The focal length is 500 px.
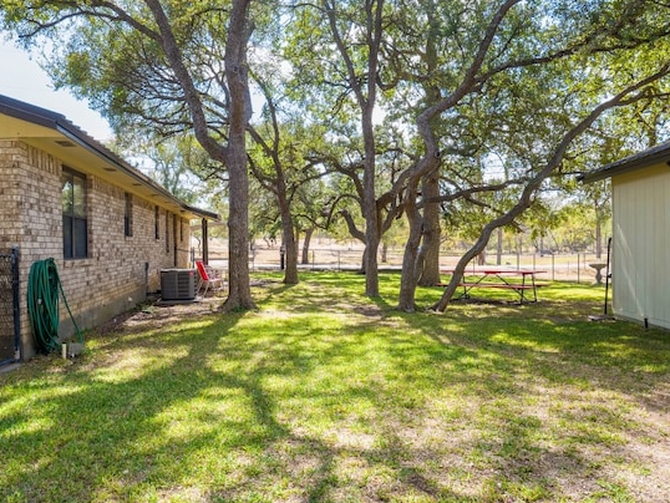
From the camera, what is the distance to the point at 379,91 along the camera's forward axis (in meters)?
17.7

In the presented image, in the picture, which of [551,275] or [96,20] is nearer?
[96,20]

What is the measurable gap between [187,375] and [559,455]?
3661 mm

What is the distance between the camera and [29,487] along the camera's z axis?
2.76 metres

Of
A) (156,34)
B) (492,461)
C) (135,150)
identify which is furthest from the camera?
(135,150)

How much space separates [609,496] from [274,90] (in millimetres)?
15834

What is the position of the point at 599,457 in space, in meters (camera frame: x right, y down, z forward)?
(1.72, 1.35, 3.33)

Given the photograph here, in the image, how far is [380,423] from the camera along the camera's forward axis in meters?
3.90

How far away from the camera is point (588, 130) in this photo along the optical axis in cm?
1412

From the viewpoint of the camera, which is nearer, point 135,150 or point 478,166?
point 478,166

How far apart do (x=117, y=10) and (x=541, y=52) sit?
8604mm

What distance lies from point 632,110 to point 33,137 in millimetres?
15319

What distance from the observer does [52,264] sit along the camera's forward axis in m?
6.46

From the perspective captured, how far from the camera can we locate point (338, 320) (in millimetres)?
9780

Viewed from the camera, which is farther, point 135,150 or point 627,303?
point 135,150

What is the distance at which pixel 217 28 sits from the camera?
13.7 metres

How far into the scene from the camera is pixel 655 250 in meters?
8.47

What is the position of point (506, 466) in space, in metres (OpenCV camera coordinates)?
(1.07, 1.35, 3.17)

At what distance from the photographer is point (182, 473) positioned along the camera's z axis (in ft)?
9.67

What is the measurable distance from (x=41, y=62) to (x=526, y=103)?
12324mm

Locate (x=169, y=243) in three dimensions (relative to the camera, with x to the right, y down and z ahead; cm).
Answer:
(-575, -28, 1717)

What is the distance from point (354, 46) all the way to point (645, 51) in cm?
719

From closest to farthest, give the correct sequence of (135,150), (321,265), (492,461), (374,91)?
1. (492,461)
2. (374,91)
3. (135,150)
4. (321,265)
